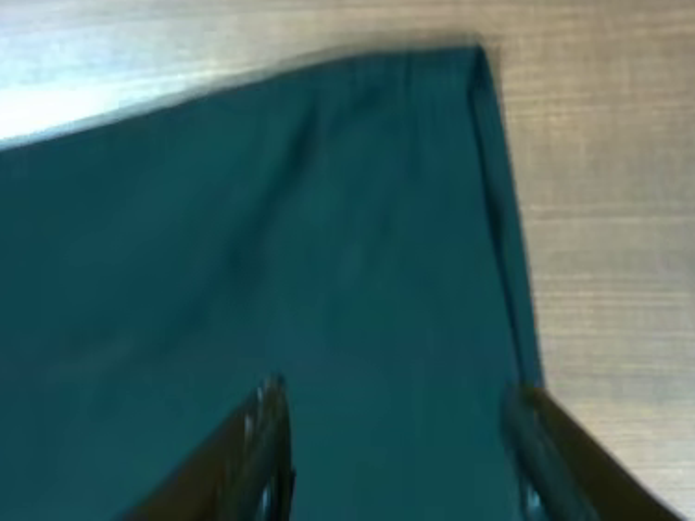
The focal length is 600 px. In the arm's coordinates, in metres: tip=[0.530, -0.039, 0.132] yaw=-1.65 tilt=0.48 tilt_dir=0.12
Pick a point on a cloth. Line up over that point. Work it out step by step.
Cloth: at (78, 279)
Going straight down, the gripper lands at: (449, 290)
Error right in the picture: about -0.159 m
Error up in the picture: about 0.001 m
Picture right, in the arm's axes = (cos(yaw), sin(yaw)) = (cos(-1.65), sin(-1.65)) = (-0.079, -0.997)
Picture up, in the arm's axes = (-sin(yaw), cos(yaw)) = (0.997, -0.079)
Move = error right * picture right + error up * picture up = -0.159 * (-0.079, -0.997) + 0.001 * (0.997, -0.079) = (0.014, 0.158) m
New position = tip + move = (0.530, -0.039) + (0.014, 0.158) = (0.544, 0.119) m
Distance to move = sqrt(0.014^2 + 0.158^2) = 0.159 m
Already lined up (within 0.02 m)? 0.159 >= 0.02, so no
